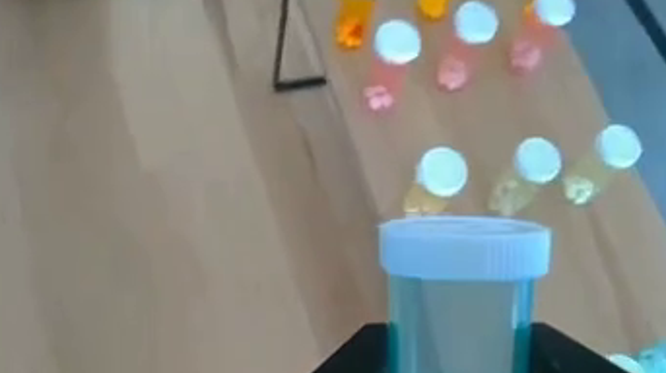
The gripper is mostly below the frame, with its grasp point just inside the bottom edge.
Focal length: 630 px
<question>How far does the upright green bottle at (466, 358) sit to either side of the jaws?</question>
<answer>0.2 cm to the right</answer>
